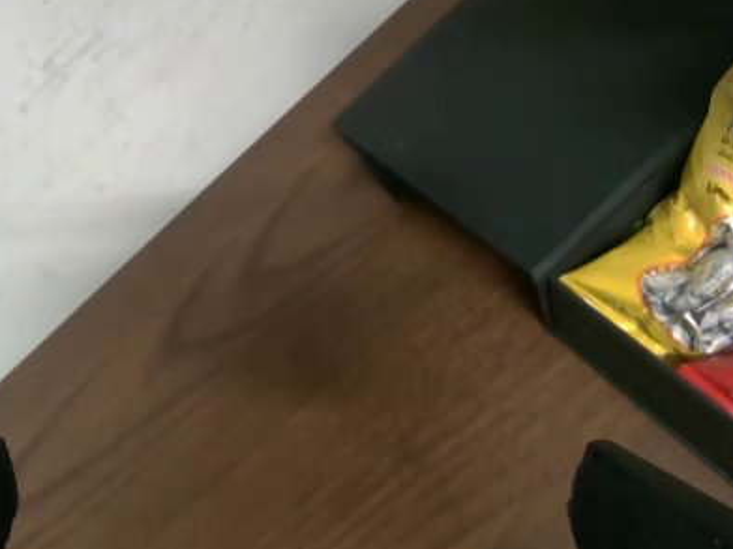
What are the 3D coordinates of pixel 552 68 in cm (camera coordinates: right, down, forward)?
(10.3, -11.7, 35.6)

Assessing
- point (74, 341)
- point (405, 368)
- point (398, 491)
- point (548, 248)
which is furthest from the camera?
point (74, 341)

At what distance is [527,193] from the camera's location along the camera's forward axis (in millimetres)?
328

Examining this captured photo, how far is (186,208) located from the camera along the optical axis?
509mm

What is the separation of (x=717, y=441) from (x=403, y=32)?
37.2 centimetres

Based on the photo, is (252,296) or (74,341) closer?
(252,296)

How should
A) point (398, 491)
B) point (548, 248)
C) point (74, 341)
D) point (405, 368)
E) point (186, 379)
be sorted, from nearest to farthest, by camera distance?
point (548, 248), point (398, 491), point (405, 368), point (186, 379), point (74, 341)

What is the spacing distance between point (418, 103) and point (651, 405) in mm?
212

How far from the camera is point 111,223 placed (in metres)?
0.500

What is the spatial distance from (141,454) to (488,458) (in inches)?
9.54

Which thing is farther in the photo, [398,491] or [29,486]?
[29,486]

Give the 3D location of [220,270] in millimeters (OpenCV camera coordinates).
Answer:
(-116, -3, 471)

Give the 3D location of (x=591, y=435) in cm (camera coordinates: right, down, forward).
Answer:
(12.0, 8.7, 35.0)

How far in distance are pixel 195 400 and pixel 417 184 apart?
0.728ft

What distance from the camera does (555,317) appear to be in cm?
35.1

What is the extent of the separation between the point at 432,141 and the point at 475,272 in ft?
0.307

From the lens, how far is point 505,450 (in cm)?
36.0

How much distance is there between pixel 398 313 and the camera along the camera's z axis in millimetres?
411

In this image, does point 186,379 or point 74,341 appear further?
point 74,341

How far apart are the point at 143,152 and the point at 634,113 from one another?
35.4cm

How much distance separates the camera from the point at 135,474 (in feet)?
1.385

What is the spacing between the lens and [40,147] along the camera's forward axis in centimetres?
42.3

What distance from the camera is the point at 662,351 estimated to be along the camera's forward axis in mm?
300
